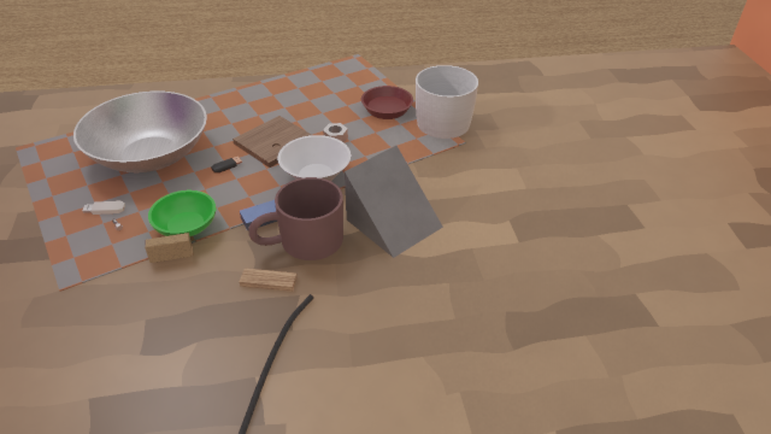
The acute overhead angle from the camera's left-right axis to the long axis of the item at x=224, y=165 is 36°.
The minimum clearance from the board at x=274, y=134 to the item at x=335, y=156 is 2 centimetres.
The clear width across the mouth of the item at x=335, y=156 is 9 centimetres.
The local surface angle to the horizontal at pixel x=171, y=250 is 89°.
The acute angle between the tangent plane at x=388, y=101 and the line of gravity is 88°.
